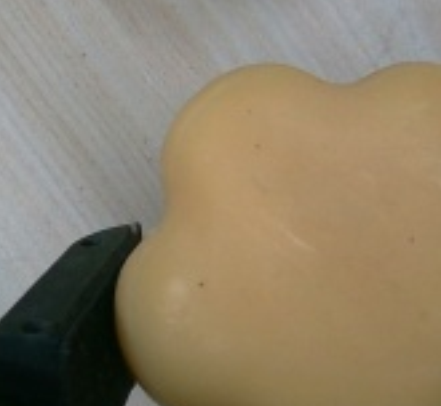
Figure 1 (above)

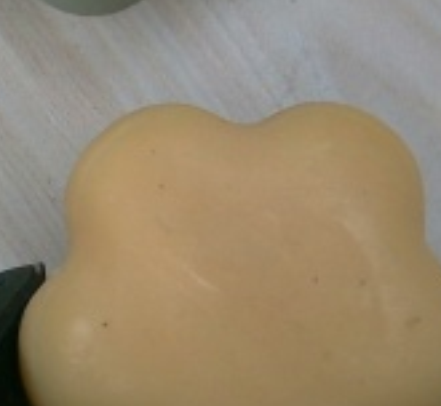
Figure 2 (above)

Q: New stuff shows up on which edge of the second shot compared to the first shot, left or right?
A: right
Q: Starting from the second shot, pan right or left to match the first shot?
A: left
